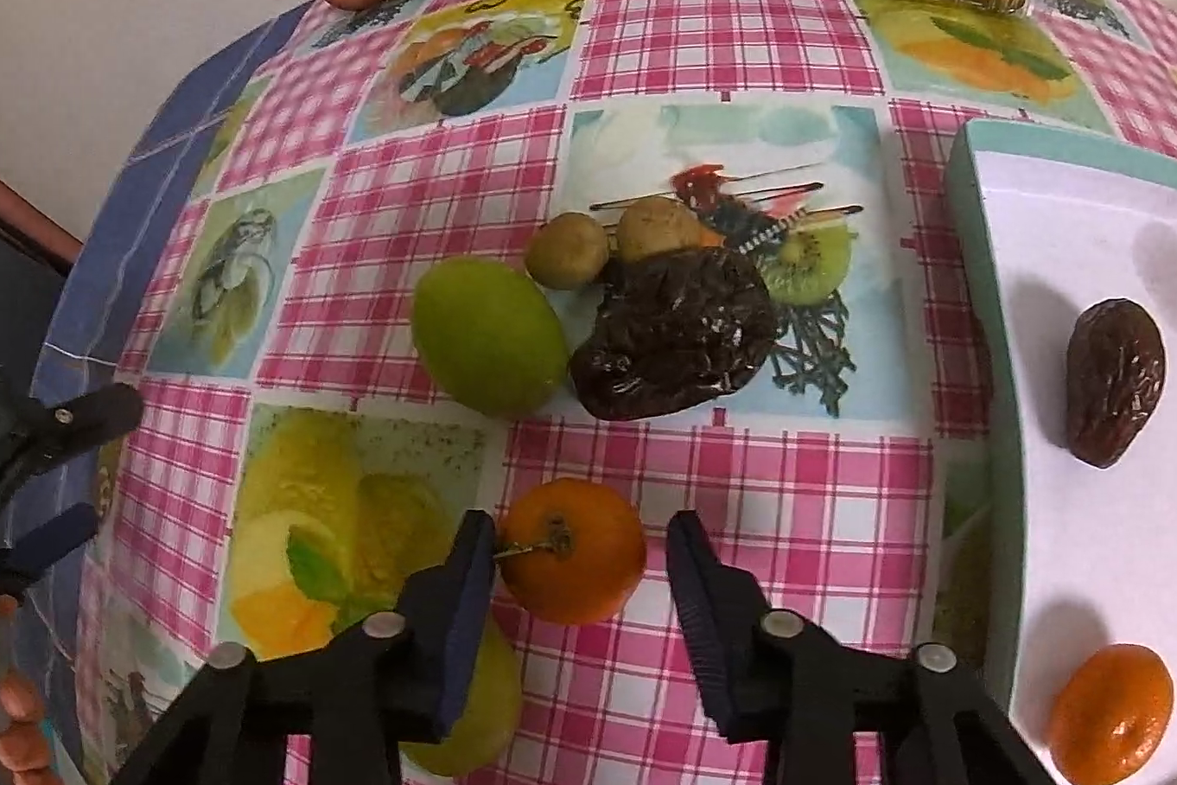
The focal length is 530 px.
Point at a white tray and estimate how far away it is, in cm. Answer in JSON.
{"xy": [1010, 278], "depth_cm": 12.0}
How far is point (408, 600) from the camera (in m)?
0.09
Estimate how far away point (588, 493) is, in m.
0.12
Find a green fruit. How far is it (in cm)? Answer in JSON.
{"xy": [486, 335], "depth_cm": 13.3}
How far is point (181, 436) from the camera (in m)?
0.21
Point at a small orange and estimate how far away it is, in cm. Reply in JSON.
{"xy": [573, 552], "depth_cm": 11.3}
